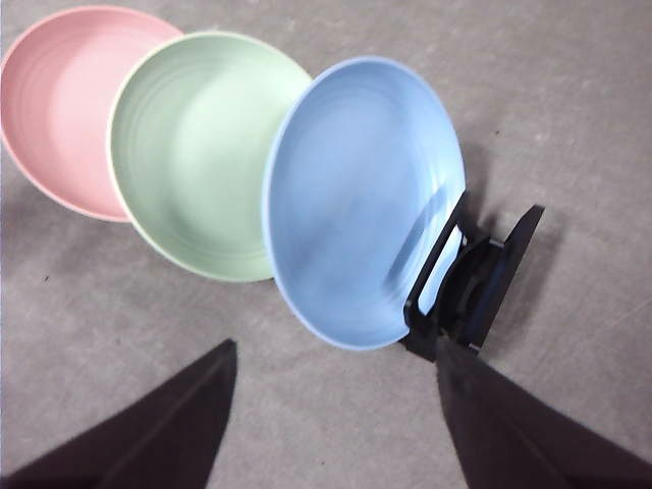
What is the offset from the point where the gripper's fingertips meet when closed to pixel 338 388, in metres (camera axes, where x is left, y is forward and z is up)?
(-0.003, 0.238, -0.085)

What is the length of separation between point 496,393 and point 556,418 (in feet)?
0.037

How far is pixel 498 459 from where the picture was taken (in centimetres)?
8.4

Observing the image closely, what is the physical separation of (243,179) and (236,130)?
0.139 ft

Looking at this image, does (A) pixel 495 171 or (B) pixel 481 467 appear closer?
(B) pixel 481 467

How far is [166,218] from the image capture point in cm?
35.2

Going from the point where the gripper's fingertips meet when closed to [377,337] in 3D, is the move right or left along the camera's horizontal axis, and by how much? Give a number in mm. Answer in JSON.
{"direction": "right", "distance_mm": 29}

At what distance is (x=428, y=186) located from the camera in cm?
37.7

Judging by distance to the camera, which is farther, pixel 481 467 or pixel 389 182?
pixel 389 182

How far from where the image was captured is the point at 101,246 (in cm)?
45.6

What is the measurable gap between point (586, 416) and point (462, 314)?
10.9 cm

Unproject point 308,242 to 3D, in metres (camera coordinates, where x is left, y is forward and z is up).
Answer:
(0.018, 0.314, 0.000)

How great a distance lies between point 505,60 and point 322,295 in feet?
1.156

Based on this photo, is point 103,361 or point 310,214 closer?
point 310,214

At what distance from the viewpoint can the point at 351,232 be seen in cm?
34.3

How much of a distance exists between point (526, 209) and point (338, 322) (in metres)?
0.212

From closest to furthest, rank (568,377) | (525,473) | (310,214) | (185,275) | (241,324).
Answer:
(525,473) → (310,214) → (568,377) → (241,324) → (185,275)

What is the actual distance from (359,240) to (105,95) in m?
0.287

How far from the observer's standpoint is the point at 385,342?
0.314m

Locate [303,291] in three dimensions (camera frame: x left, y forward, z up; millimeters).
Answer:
(20, 298, -32)

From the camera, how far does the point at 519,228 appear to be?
1.063 feet

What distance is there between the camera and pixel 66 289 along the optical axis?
0.436 meters

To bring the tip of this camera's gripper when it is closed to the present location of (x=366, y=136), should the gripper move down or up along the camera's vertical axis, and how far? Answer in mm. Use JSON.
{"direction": "up", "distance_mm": 108}

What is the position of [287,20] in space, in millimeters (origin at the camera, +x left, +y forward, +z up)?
(58, 582, 280)

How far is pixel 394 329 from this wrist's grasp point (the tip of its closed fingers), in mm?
216

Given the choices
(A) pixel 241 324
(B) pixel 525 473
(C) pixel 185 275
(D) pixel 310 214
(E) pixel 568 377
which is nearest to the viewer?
(B) pixel 525 473

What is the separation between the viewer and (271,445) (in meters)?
0.348
